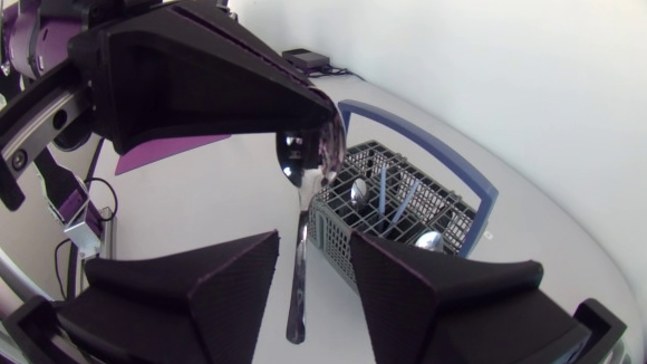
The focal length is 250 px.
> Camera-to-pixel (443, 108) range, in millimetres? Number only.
689
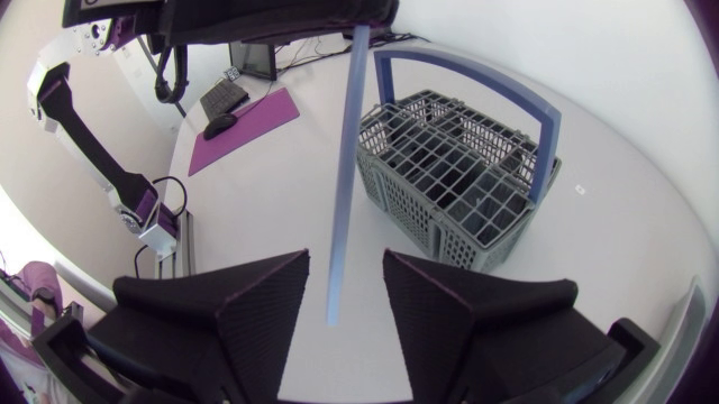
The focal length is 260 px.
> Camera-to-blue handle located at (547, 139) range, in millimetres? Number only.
138
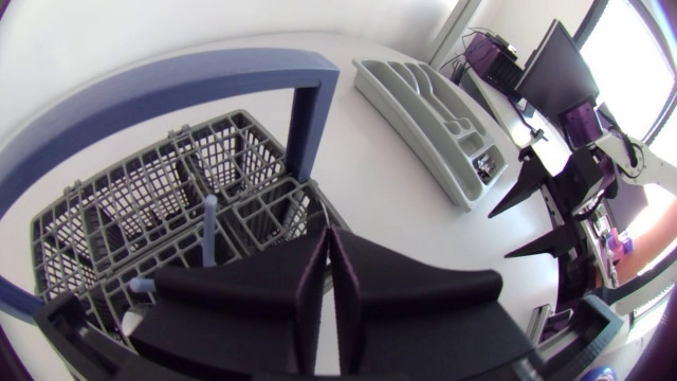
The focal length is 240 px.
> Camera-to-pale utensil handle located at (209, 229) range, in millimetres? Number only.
77
